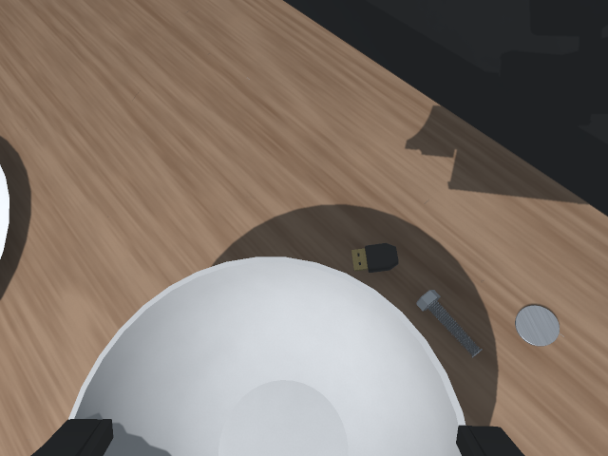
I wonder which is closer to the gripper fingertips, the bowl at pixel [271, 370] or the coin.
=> The bowl.
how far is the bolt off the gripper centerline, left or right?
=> Right by 0.091 metres.
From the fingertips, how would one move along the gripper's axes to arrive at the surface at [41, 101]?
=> Left by 0.233 metres, up by 0.072 metres, forward by 0.355 metres.
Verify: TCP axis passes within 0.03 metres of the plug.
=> Nope.
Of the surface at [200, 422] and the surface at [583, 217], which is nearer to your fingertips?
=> The surface at [200, 422].
